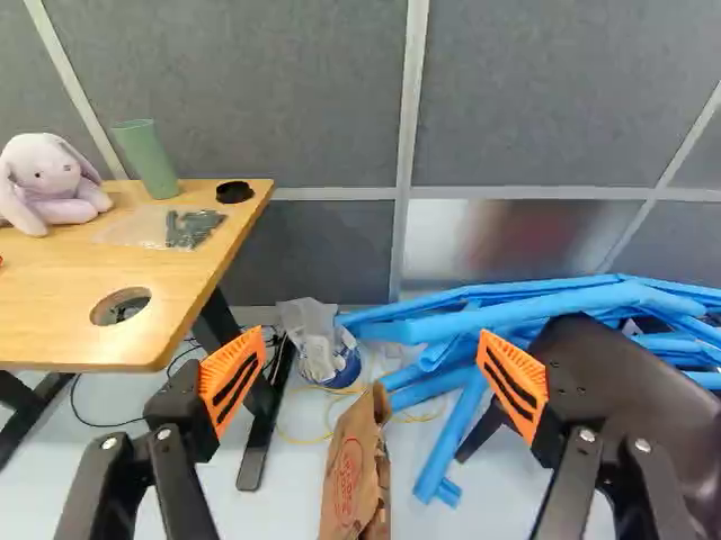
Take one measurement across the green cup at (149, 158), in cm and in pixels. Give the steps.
Physical span ≈ 7.3 cm
Endpoints: (133, 165), (164, 152)
Span in the image = √((164 - 133)² + (165 - 152)²) = 34 px
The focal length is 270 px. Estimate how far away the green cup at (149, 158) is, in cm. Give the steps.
Distance = focal length · physical span / span in the image = 270 · 7.3 / 34 = 58.0 cm
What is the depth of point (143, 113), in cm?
69.5
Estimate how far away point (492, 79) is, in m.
0.652
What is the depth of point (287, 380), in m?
1.058
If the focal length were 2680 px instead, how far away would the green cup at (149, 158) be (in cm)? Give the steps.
Distance = focal length · physical span / span in the image = 2680 · 7.3 / 34 = 575.4 cm
